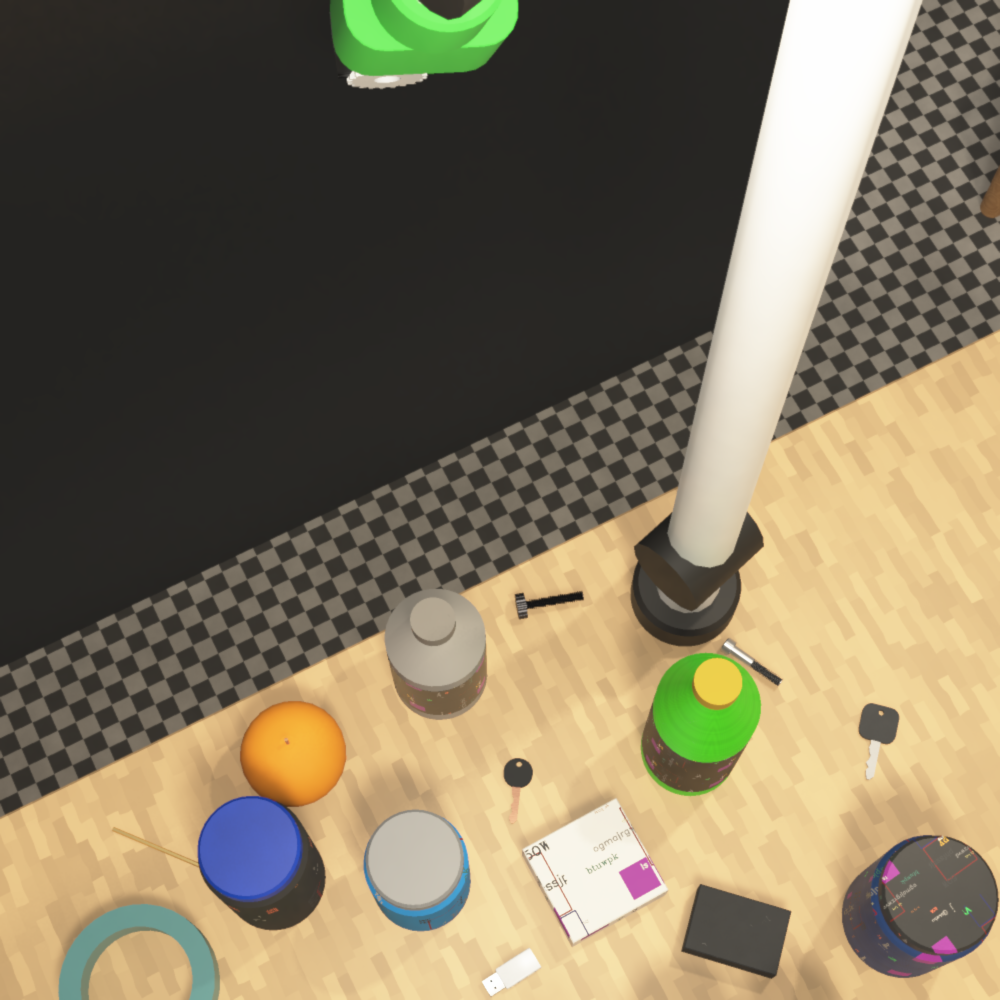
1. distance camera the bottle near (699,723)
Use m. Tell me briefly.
The distance from the camera to the bottle near (699,723) is 1.12 metres.
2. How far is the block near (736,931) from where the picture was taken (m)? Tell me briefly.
Measured from the camera, the block near (736,931) is 1.20 metres away.
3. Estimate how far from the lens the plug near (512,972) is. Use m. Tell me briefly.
Seen from the camera, the plug near (512,972) lies at a depth of 1.21 metres.
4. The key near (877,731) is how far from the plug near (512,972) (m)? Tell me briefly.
Going straight from the plug near (512,972) to the key near (877,731) covers 0.32 metres.
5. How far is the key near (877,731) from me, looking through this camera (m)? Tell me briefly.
Looking through the camera, the key near (877,731) is about 1.27 metres away.
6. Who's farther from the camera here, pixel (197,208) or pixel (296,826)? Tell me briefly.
In this photo, of pixel (197,208) and pixel (296,826), the more distant one is pixel (197,208).
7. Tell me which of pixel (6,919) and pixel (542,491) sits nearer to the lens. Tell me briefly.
Of pixel (542,491) and pixel (6,919), the one nearer the lens is pixel (6,919).
